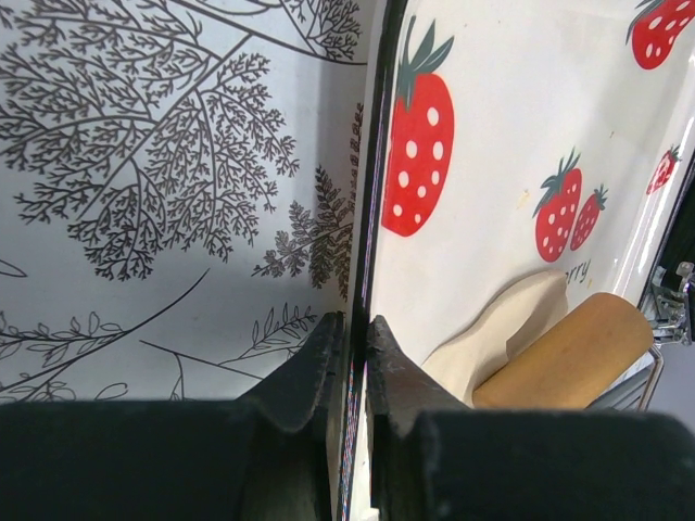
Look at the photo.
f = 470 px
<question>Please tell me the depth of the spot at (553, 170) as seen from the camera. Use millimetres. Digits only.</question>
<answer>221</answer>
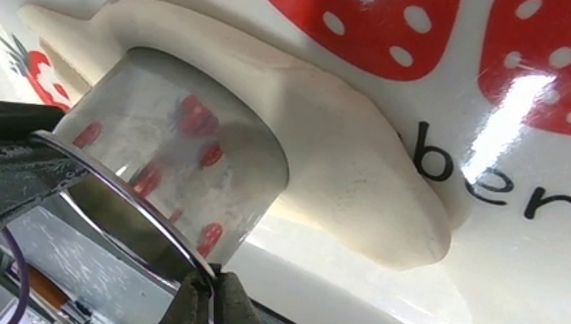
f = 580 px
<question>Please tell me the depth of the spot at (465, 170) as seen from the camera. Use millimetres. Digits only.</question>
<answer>117</answer>
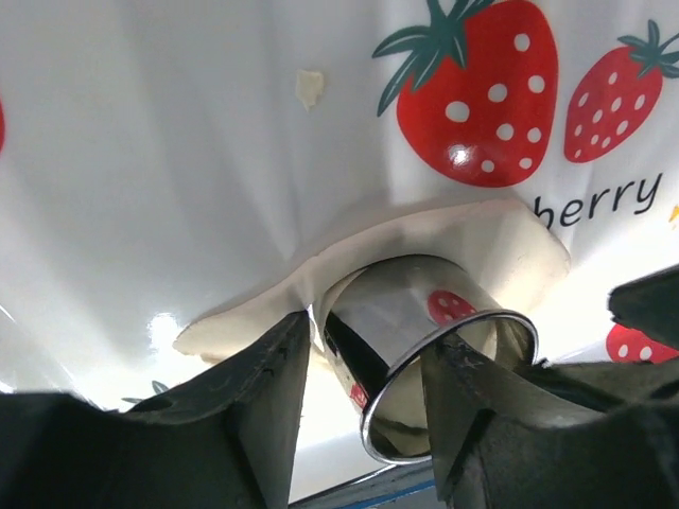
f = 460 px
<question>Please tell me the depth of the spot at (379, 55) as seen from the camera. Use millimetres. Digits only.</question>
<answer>107</answer>
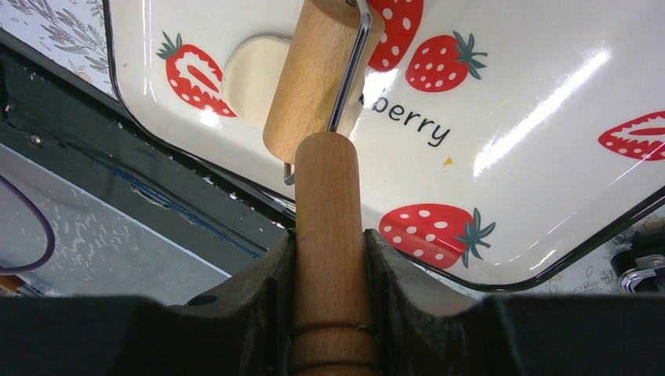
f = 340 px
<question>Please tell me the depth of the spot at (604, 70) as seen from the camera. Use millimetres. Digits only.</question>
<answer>175</answer>
